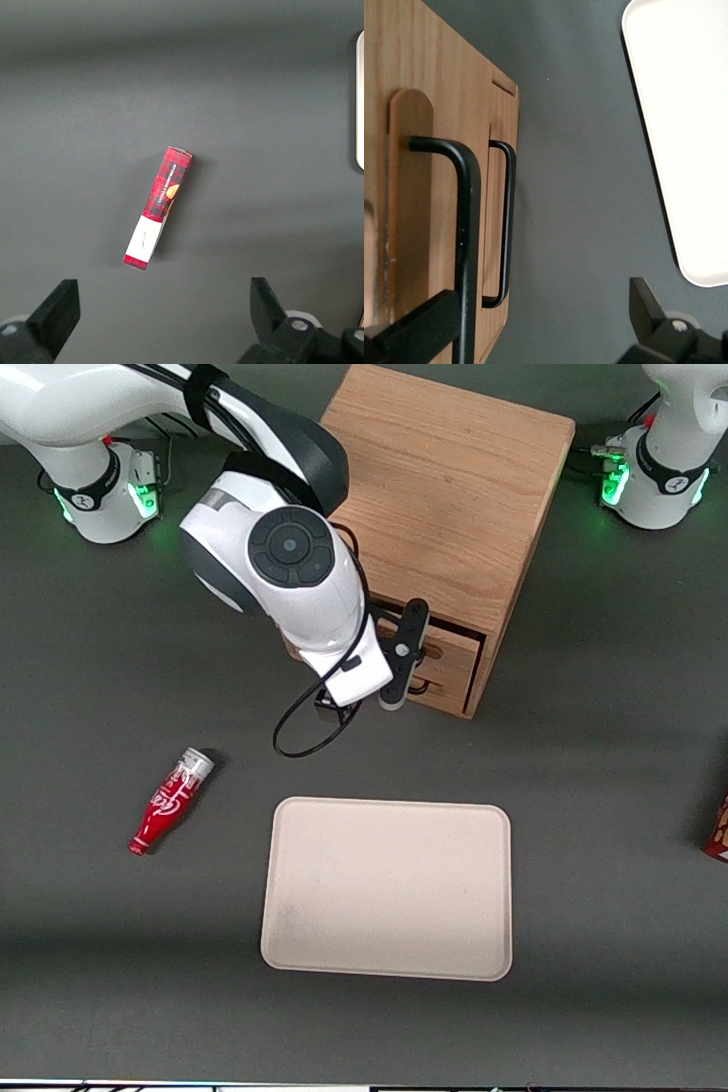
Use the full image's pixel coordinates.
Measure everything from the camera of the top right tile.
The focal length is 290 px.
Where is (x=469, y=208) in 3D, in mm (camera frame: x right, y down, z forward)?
(-33, 11, 130)

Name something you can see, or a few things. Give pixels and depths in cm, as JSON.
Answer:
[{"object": "bare grey table", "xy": [571, 189], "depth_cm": 40.7}, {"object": "rounded wooden plate", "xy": [409, 205], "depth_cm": 13.4}]

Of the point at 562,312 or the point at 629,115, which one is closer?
the point at 629,115

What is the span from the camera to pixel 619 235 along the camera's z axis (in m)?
0.40

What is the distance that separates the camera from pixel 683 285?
39.2 centimetres

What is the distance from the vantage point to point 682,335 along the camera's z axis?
0.290 ft

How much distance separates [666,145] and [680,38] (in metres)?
0.14

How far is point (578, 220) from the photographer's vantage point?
409 mm

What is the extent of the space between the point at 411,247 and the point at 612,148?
0.999 ft

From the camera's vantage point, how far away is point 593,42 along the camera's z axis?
380mm

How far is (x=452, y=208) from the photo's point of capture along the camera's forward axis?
18.0cm

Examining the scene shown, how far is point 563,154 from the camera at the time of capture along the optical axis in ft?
1.32

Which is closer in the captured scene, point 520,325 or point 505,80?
point 505,80

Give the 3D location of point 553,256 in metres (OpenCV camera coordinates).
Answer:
(0.012, 0.107, 0.422)

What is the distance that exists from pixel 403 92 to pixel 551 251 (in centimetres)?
33.6

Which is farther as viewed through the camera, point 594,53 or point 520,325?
point 520,325

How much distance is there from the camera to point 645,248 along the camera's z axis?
39.6 centimetres

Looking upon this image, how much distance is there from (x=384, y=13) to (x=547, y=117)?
0.30m
